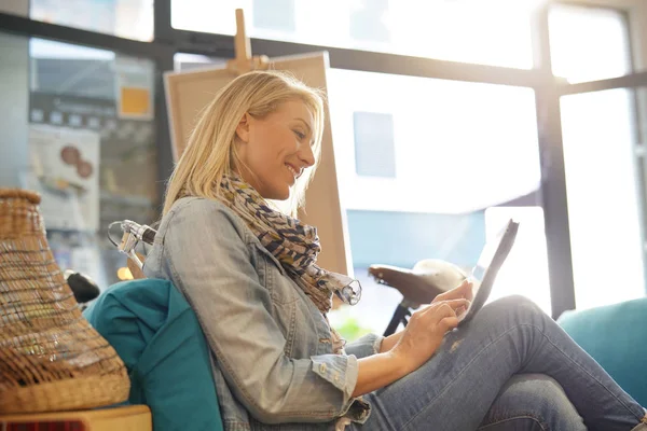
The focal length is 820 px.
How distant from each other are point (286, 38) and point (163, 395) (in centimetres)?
286

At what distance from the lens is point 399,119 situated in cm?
420

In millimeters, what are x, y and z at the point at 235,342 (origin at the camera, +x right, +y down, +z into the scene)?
(-142, 205, 1325)

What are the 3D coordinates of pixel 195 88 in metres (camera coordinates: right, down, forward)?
(-0.47, -0.46, 2.98)

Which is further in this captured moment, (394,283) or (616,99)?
(616,99)

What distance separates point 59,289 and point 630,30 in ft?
13.7

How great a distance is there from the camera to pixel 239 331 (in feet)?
4.36

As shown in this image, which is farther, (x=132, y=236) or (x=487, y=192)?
(x=487, y=192)

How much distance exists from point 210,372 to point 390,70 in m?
2.91

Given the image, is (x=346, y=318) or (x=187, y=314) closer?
(x=187, y=314)

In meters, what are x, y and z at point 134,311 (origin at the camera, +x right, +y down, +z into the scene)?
(-0.29, 0.15, 1.26)

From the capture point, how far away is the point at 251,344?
4.36 ft

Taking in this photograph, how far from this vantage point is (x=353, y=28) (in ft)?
13.2

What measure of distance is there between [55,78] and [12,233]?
8.01 ft

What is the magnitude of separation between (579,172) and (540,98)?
46 cm

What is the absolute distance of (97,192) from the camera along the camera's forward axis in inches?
135

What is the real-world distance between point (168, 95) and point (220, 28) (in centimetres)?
86

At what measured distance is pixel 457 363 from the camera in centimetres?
154

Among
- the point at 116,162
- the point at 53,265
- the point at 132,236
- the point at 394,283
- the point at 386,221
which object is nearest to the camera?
the point at 53,265

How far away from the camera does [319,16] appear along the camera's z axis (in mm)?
3967

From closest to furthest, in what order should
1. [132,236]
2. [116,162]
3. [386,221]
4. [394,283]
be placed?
[132,236] < [394,283] < [116,162] < [386,221]

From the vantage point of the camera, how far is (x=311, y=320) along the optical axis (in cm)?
152

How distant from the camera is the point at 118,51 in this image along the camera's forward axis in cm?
349
